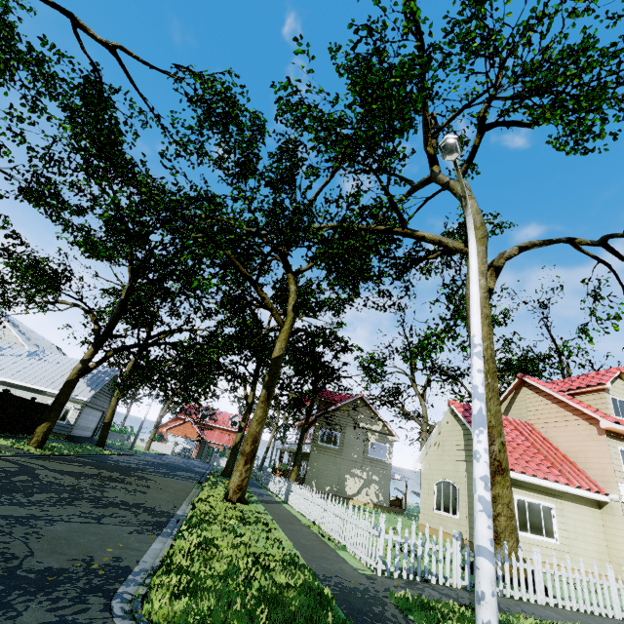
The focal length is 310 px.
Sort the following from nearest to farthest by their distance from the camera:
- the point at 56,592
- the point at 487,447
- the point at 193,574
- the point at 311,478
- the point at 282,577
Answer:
the point at 56,592 → the point at 193,574 → the point at 282,577 → the point at 487,447 → the point at 311,478

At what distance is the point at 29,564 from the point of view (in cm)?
393

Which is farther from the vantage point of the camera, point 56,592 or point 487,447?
point 487,447

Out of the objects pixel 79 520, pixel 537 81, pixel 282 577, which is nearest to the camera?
pixel 282 577

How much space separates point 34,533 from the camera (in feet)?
16.2

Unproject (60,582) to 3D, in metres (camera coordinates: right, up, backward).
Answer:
(-2.95, -3.18, -3.67)

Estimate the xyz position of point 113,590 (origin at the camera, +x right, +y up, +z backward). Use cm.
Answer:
(-240, -336, -377)

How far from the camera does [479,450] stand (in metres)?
5.63

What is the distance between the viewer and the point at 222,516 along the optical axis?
356 inches

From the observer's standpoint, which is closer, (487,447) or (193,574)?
(193,574)

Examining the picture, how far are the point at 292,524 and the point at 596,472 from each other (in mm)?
14162

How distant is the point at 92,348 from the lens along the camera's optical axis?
17422 mm

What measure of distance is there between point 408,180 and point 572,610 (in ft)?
74.8

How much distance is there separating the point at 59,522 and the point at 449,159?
10.7 metres

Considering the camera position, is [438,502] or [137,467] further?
[137,467]

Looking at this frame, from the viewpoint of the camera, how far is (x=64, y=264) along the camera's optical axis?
58.9 ft

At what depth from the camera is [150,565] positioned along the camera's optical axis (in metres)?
4.77

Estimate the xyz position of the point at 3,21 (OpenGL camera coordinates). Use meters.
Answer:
(-12.07, 11.35, -12.20)

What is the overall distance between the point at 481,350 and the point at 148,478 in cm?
1560

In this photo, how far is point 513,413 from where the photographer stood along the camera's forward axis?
19.5m

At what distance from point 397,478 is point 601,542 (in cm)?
1973

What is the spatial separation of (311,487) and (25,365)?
1056 inches

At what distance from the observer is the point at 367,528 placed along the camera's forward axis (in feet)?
25.7
